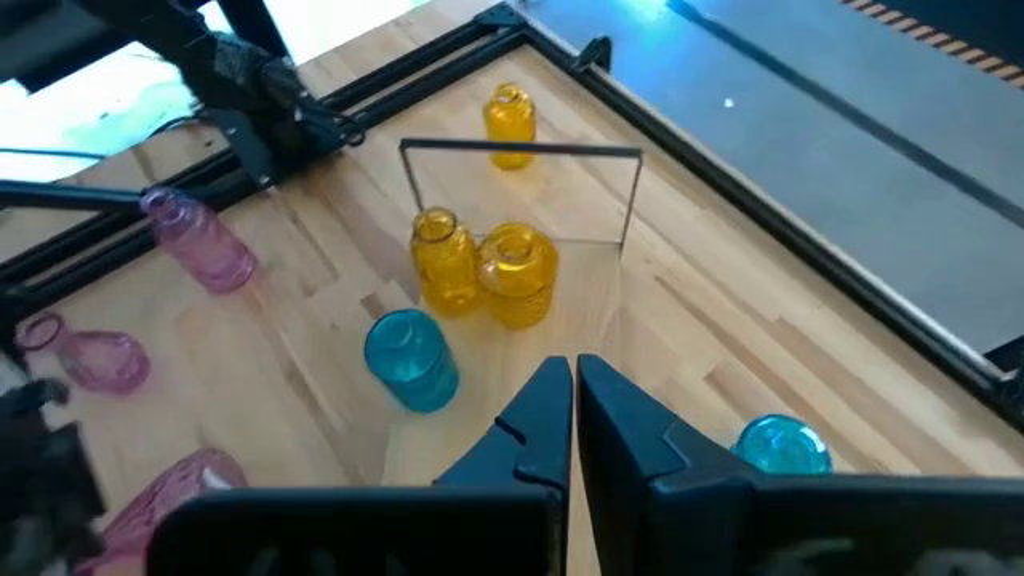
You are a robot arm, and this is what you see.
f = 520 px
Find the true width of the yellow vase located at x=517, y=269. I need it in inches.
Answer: Around 2.6 inches, I'd say.
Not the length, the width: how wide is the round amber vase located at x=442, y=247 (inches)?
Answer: I'd put it at 2.1 inches.
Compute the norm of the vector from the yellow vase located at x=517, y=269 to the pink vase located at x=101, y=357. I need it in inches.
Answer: The distance is about 16.1 inches.
